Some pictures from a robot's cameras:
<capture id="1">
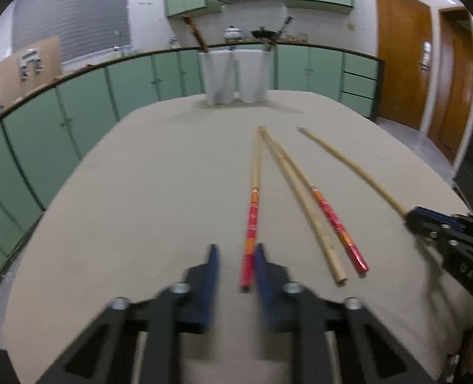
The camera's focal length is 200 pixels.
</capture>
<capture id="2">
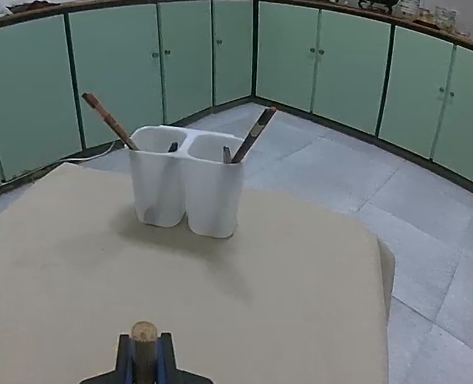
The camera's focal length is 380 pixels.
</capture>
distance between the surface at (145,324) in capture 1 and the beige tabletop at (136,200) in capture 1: 0.139 m.
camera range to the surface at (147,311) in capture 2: 0.398 m.
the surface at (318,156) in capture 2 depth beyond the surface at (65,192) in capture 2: 1.438 m.
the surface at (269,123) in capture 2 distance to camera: 2.374 m.
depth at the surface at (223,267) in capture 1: 0.121 m.
